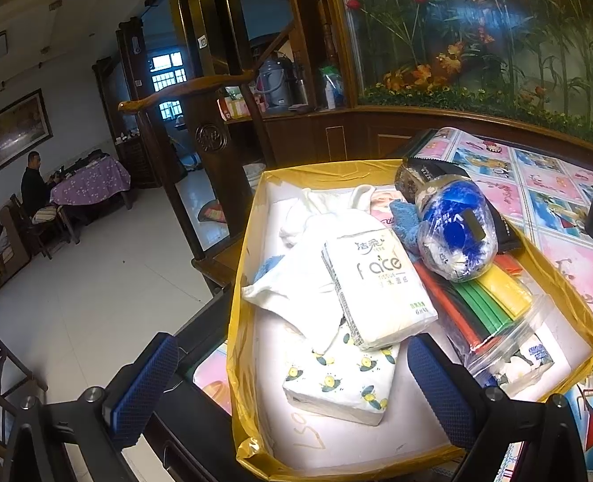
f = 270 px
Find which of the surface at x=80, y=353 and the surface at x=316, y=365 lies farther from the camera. surface at x=80, y=353
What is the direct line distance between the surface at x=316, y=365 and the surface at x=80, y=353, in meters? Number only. 1.797
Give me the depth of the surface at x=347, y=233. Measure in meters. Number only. 0.170
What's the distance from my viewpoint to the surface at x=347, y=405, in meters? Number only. 0.111
